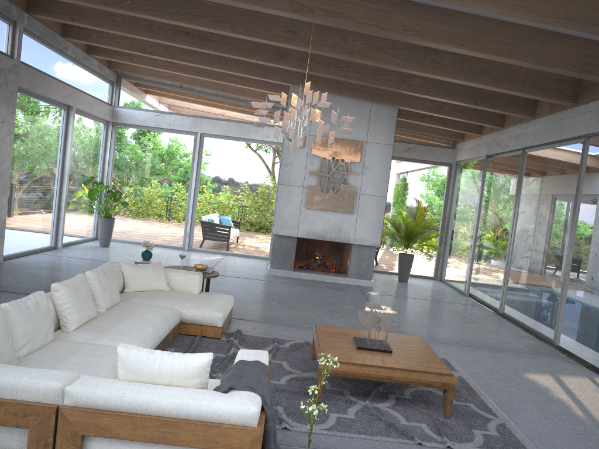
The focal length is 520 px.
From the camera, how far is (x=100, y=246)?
10789 mm

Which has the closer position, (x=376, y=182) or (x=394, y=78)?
(x=394, y=78)

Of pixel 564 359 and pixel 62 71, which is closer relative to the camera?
pixel 564 359

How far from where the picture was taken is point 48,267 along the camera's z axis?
7.92m

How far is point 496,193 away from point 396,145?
117 inches

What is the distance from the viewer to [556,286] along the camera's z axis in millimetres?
6967

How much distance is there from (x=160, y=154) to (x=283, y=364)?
8.17 meters

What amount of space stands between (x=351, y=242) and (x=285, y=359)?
507 centimetres

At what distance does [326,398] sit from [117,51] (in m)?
8.42

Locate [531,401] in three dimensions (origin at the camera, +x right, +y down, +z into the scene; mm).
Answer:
(2035, 1558, 4551)

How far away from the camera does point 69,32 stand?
8874 millimetres

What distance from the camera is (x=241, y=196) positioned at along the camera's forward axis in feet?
38.7

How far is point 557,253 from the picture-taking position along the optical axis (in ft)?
23.1

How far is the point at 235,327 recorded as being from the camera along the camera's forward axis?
5.80 metres

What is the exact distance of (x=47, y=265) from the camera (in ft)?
26.4

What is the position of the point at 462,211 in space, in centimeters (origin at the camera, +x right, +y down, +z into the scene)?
(344, -26, 1091)

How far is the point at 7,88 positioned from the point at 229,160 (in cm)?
506

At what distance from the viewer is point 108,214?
35.4ft

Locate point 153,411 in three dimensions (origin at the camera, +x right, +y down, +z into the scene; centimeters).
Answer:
(-70, 90, 249)

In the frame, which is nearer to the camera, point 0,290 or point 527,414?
point 527,414

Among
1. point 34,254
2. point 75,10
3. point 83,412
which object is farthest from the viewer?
point 34,254

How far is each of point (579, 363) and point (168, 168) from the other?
29.3 ft

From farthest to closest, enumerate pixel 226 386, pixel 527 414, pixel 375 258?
pixel 375 258 > pixel 527 414 > pixel 226 386
